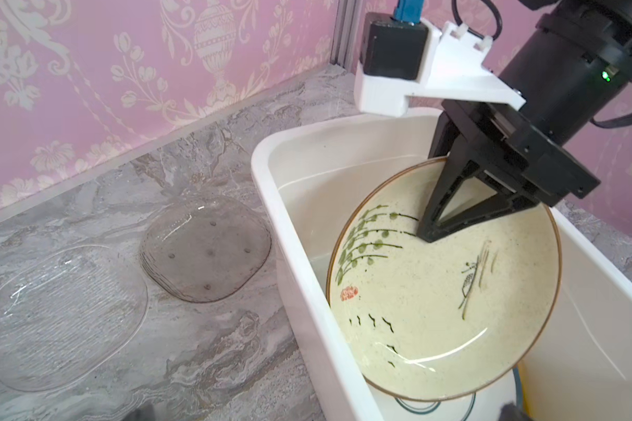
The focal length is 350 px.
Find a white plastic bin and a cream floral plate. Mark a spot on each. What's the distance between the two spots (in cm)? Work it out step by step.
White plastic bin: pixel (629, 394), depth ≈ 26.2 cm
Cream floral plate: pixel (441, 309), depth ≈ 28.0 cm
Difference across the image ≈ 14.6 cm
Depth difference = 28.0 - 26.2 = 1.8 cm
Total distance = sqrt(difference across the image^2 + depth difference^2) = sqrt(14.6^2 + 1.8^2) = 14.7 cm
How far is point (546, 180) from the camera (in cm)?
19.4
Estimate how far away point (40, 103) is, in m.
0.434
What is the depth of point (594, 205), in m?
0.633
